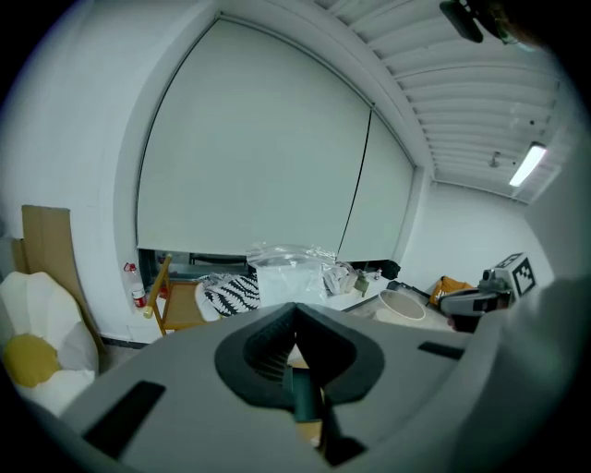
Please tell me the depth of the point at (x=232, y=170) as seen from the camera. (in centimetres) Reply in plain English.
The point at (x=232, y=170) has a depth from the camera of 78.3 centimetres.
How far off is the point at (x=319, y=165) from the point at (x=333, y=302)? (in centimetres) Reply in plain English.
The real-world distance between the point at (x=333, y=302) and the point at (x=319, y=165) is approximately 136.4 centimetres.
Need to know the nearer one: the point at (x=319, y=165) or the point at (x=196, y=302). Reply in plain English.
Comparing the point at (x=319, y=165) with the point at (x=196, y=302), the nearer to the camera is the point at (x=196, y=302).
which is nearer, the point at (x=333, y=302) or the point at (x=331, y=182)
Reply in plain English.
Of the point at (x=333, y=302) and the point at (x=331, y=182), nearest the camera position is the point at (x=331, y=182).
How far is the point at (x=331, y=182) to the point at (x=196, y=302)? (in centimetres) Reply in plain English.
The segment joining the point at (x=331, y=182) and the point at (x=196, y=302) has a length of 129.4 centimetres.
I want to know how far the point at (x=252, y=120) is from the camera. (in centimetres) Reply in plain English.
The distance from the camera to the point at (x=252, y=120) is 73.2 centimetres.
